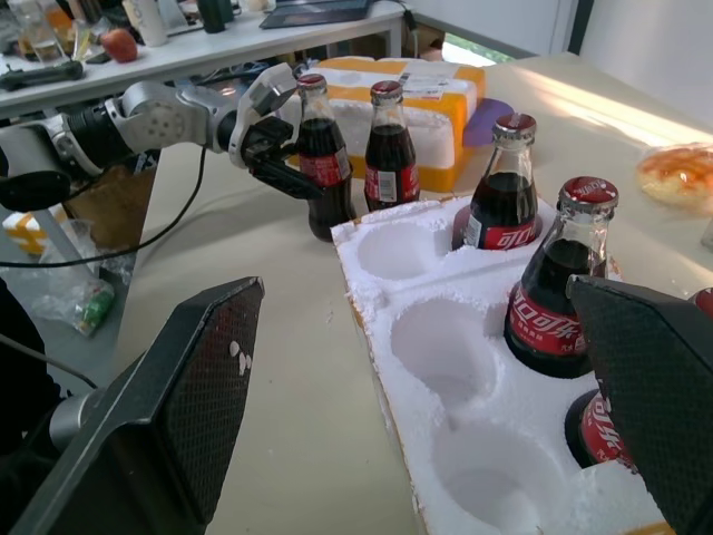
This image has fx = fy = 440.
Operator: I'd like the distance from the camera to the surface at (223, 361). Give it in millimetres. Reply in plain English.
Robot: The surface at (223, 361) lies at roughly 75 millimetres from the camera.
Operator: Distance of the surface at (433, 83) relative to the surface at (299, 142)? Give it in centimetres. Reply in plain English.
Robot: A straight line from the surface at (299, 142) to the surface at (433, 83) would be 23.8 centimetres long.
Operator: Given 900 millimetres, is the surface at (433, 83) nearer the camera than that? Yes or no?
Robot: yes
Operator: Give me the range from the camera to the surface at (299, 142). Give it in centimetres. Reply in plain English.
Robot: Looking through the camera, the surface at (299, 142) is about 41.9 centimetres away.
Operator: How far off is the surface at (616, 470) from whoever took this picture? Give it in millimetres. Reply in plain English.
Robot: The depth of the surface at (616, 470) is 203 millimetres.
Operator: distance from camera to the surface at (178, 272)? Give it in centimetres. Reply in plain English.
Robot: The surface at (178, 272) is at a depth of 48.1 centimetres.
